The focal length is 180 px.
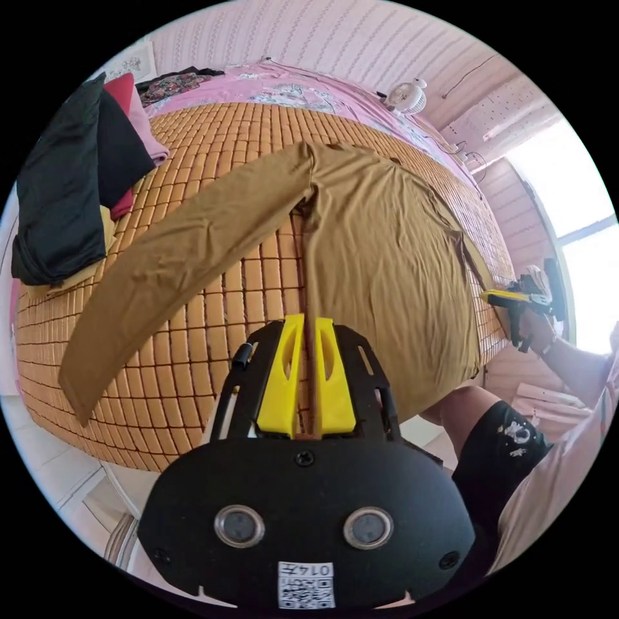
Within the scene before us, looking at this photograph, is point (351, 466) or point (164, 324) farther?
point (164, 324)

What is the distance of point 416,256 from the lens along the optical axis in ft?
1.11

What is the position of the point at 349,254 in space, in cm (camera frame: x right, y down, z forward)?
(6.0, -10.1, 28.1)

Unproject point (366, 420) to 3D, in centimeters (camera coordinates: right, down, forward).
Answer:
(2.1, 4.0, 6.2)

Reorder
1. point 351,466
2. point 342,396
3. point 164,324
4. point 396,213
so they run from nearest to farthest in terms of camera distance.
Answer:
point 351,466 < point 342,396 < point 164,324 < point 396,213

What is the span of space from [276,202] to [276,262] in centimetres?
10.6

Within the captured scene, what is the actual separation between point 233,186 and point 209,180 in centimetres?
5.2

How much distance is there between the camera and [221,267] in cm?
21.6

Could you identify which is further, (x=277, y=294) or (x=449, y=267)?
(x=449, y=267)

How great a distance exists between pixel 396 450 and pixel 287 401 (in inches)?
1.78

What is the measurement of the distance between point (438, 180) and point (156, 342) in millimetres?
953

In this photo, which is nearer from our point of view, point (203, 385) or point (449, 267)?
point (203, 385)

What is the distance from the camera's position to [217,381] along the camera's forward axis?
19.9cm

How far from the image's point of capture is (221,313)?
0.21 metres

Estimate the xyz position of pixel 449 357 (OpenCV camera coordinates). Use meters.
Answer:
(0.306, 0.090, 0.332)

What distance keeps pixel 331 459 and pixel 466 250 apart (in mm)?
640

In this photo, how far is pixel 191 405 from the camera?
0.603ft

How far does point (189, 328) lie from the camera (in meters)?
0.20

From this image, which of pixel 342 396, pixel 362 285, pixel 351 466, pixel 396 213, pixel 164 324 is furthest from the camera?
pixel 396 213

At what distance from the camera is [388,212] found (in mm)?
332

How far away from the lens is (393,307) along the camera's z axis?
29.5cm

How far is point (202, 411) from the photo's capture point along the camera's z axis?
18.7cm

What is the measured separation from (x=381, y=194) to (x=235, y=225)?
12.63 inches
